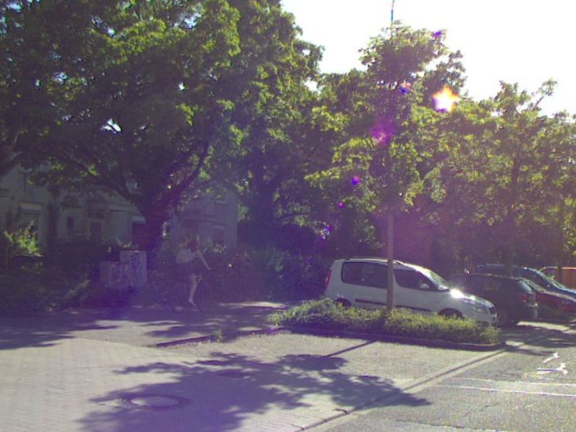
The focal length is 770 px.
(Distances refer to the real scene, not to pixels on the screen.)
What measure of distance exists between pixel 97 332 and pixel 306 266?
53.5 ft

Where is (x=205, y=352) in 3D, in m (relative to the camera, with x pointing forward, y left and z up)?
(11.88, 1.28, -2.05)

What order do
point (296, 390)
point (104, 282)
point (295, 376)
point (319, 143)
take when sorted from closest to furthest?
1. point (296, 390)
2. point (295, 376)
3. point (104, 282)
4. point (319, 143)

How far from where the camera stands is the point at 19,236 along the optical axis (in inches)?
1154

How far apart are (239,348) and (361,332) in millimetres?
3857

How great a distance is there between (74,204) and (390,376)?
1956cm

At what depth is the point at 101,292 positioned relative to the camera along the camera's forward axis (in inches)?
735

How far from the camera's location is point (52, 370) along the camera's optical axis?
9122 millimetres

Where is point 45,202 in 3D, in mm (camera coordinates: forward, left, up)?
(31632, 9856, 518)

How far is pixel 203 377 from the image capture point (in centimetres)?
921

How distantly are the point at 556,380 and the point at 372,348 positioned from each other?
150 inches

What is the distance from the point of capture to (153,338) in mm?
12679

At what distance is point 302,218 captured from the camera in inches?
2177

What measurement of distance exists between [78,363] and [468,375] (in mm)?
5324

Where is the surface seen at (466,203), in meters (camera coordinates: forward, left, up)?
(24.03, -5.53, 0.37)

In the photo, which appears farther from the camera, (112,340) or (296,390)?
(112,340)

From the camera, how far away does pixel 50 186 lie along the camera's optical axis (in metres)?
31.8

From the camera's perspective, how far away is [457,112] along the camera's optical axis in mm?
15497

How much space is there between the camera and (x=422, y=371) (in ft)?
36.0

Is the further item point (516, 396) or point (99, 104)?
point (99, 104)

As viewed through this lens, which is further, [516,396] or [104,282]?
[104,282]

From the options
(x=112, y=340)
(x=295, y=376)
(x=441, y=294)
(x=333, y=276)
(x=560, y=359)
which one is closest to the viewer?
(x=295, y=376)

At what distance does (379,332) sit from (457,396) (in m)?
6.61
